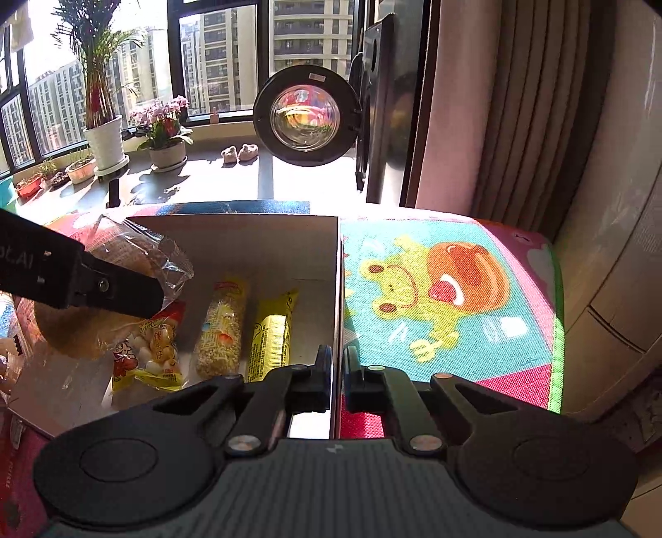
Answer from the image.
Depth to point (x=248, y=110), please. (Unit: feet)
I'd say 6.6 ft.

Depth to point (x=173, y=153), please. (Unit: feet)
I'd say 5.7 ft.

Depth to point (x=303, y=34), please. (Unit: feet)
I'd say 5.4 ft.

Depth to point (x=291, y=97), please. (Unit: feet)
I'd say 4.0 ft.

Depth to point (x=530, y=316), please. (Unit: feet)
I'd say 0.8 ft.

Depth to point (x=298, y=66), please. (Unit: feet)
I'd say 3.6 ft.

